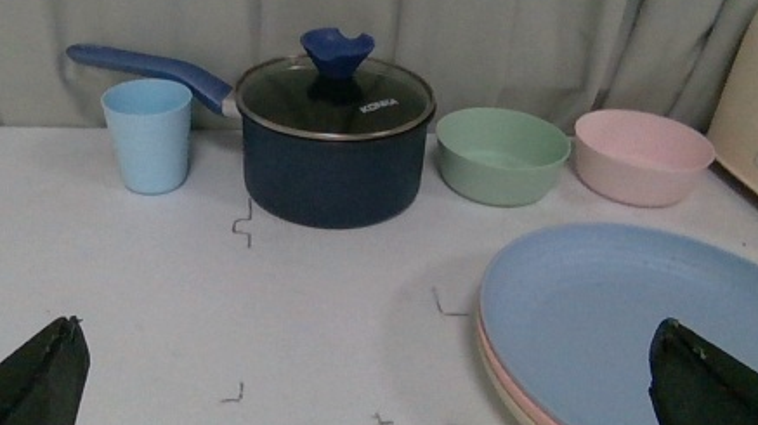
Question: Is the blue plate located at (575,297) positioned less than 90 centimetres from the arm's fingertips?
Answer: Yes.

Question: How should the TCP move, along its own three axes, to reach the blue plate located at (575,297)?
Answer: Right by 19.0 centimetres, then down by 24.3 centimetres, then forward by 29.7 centimetres.

